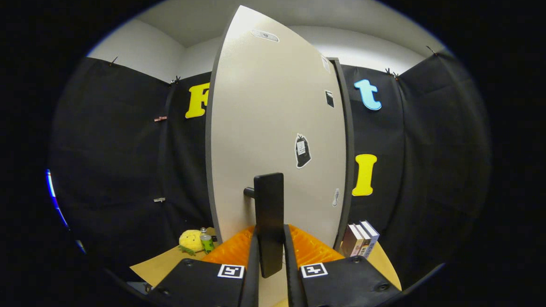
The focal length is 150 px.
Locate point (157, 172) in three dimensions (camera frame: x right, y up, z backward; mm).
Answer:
(-795, -142, -832)

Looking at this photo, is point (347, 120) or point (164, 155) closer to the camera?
point (347, 120)

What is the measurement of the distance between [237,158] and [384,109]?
1044 mm

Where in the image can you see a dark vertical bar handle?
(269, 211)

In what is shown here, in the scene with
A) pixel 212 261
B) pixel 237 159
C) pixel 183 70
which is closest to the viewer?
pixel 212 261

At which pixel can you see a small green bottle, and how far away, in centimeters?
[206,241], 54.2 centimeters

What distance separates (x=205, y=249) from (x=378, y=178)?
1069mm

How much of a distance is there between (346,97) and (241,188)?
355mm

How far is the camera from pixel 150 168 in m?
0.79

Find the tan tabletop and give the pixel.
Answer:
[166, 264]

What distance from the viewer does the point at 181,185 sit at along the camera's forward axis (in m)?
0.90

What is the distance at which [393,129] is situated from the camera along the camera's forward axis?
75.8 cm

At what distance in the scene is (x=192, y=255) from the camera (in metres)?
0.53

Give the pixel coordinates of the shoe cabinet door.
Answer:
(269, 117)

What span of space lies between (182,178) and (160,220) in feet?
1.34

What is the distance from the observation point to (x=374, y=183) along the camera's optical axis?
2.599 feet

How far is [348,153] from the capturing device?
1.110ft

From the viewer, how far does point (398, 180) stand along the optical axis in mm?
748

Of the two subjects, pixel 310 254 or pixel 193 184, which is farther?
pixel 193 184

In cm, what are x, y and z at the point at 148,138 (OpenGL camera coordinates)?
(-84.0, 12.9, -79.0)

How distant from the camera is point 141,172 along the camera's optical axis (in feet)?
2.32
